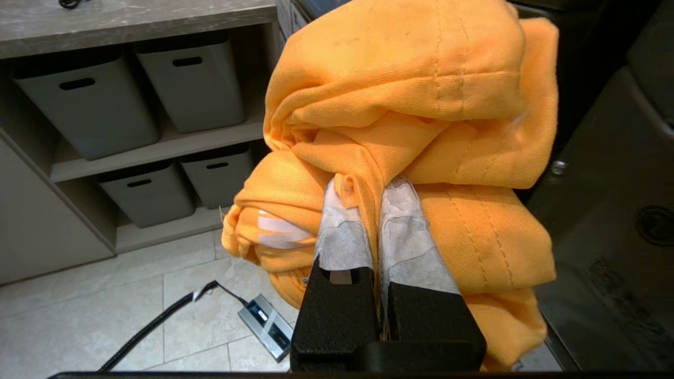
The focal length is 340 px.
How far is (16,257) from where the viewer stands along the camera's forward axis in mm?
1177

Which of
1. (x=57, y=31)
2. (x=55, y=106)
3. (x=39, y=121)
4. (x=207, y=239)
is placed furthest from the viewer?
(x=207, y=239)

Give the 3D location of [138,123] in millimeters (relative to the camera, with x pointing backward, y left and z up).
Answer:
(-1053, 603, 191)

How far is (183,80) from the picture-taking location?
1.008 metres

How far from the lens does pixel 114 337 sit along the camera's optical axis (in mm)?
1159

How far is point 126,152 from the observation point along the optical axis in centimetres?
109.8

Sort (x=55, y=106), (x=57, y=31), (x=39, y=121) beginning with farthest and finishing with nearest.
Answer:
(x=39, y=121) → (x=55, y=106) → (x=57, y=31)

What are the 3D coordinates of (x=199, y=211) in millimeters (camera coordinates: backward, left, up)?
(-1448, 574, -108)

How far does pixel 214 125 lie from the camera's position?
1.163 m

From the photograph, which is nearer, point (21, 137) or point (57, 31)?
point (57, 31)

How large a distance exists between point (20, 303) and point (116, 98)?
0.895 m

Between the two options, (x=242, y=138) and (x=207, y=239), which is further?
(x=207, y=239)

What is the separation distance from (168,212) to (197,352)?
54.7cm

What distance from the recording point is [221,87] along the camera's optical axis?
106.1 cm

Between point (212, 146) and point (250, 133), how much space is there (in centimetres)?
13.0

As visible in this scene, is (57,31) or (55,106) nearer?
(57,31)

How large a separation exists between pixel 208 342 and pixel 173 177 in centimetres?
59.0

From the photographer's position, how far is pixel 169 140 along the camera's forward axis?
3.734ft

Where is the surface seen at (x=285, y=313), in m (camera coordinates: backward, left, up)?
(-1.189, 0.175, -0.440)

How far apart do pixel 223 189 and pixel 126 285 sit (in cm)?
50.2

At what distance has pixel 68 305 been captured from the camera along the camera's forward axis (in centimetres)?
123.2

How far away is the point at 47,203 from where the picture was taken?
1.069 meters

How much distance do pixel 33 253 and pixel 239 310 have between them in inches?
29.42
